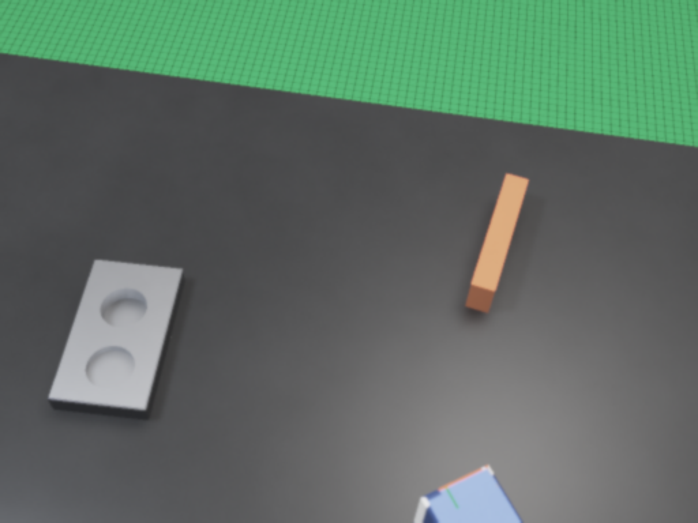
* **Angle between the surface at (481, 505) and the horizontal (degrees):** 0
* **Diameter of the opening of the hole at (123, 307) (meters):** 0.019
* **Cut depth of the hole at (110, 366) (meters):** 0.004
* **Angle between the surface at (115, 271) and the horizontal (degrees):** 0
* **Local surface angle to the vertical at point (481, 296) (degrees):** 0
